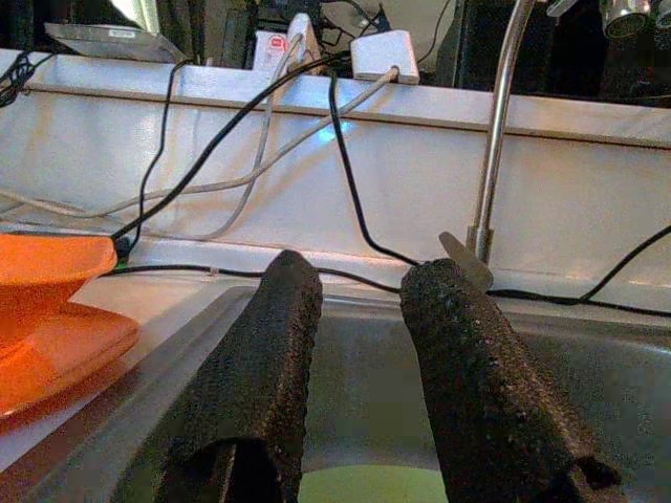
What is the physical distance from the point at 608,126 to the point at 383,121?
0.251m

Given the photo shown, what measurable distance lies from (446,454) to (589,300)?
505 mm

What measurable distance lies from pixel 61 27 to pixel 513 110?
0.485m

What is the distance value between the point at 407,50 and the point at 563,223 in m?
0.274

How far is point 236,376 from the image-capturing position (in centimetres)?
6.3

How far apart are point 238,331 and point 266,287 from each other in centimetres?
1.6

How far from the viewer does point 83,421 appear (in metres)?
0.196

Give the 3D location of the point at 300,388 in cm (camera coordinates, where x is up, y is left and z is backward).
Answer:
(-2.3, 0.6, -6.7)

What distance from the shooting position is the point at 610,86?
0.505 meters

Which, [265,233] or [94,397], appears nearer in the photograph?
[94,397]

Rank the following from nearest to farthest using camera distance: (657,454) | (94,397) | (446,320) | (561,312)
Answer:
1. (446,320)
2. (94,397)
3. (657,454)
4. (561,312)

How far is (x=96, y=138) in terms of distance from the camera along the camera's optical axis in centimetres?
49.6

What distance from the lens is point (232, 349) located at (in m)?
0.068

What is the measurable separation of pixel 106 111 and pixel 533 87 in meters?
0.520

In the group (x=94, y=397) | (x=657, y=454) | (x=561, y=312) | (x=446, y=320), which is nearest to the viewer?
(x=446, y=320)

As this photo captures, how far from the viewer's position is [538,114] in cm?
46.3

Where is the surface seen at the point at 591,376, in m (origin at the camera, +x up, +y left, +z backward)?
(-0.130, -0.254, -0.412)

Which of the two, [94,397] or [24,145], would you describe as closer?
[94,397]

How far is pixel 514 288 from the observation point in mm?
504

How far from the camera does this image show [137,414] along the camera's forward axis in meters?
0.207

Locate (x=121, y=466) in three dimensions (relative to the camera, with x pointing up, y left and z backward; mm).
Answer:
(-93, 90, -175)

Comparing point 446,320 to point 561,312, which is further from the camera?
point 561,312

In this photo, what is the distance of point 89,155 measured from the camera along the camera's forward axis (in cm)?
49.8
